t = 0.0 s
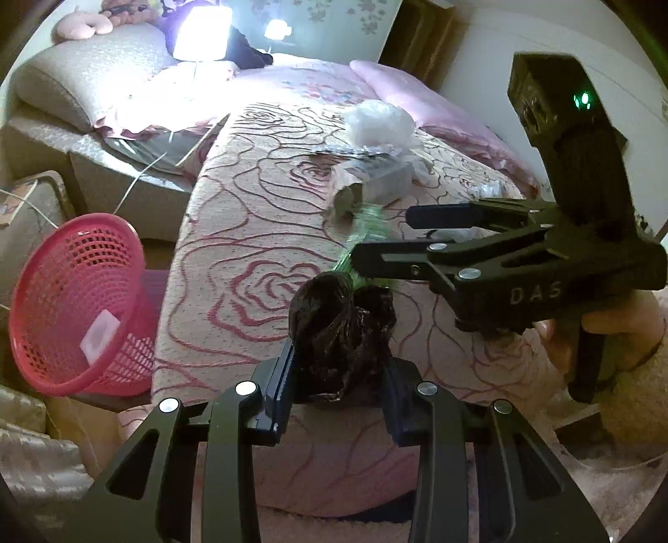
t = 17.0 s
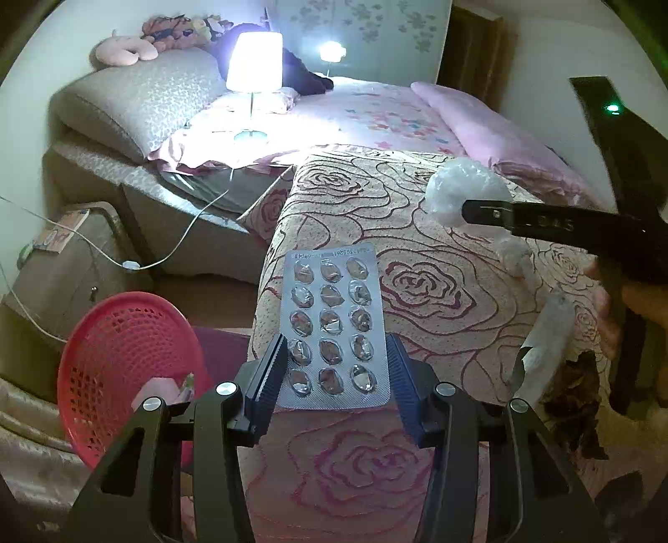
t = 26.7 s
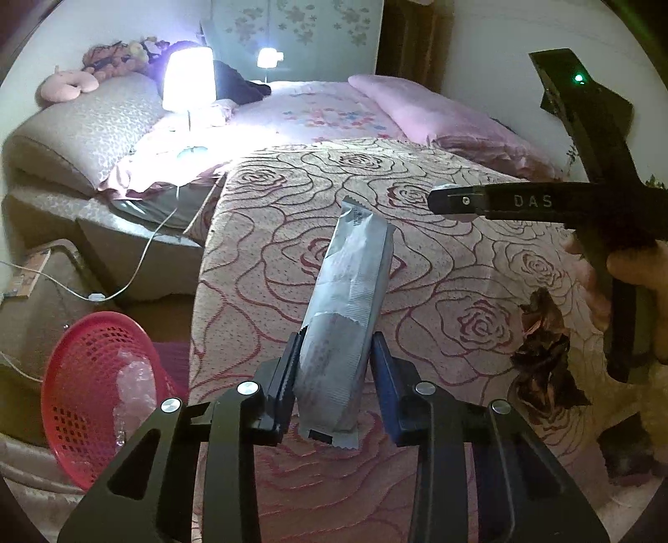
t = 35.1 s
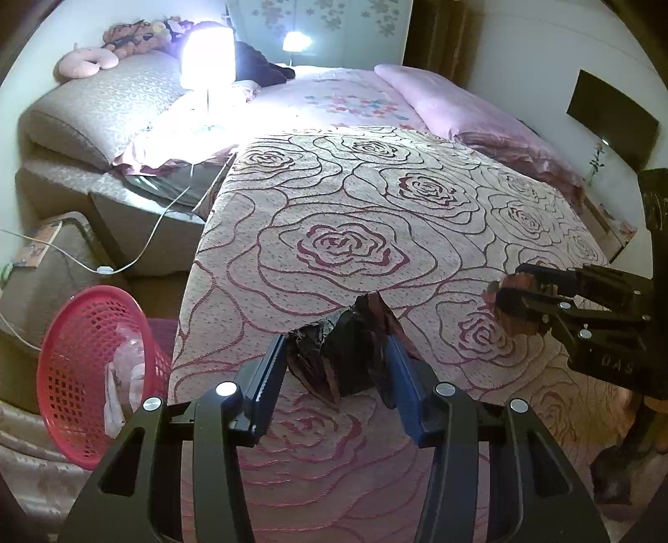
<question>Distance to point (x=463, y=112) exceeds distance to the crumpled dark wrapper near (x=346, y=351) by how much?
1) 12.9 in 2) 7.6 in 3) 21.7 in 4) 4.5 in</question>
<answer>3)</answer>
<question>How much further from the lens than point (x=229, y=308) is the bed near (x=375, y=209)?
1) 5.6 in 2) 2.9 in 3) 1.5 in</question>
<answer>2)</answer>
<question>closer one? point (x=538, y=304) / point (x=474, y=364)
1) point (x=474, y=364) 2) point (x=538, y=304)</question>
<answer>2)</answer>
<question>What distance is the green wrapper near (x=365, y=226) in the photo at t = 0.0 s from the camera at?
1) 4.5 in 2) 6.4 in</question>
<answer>2)</answer>
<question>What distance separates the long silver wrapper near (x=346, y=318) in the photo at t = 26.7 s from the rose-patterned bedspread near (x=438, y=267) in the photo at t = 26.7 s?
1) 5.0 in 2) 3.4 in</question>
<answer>1)</answer>
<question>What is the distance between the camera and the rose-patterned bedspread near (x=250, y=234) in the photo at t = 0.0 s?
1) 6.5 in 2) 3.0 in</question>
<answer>1)</answer>
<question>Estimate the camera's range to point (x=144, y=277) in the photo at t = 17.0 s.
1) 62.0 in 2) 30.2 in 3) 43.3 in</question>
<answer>2)</answer>
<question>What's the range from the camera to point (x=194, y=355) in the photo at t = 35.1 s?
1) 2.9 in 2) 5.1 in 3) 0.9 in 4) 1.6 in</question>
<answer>2)</answer>
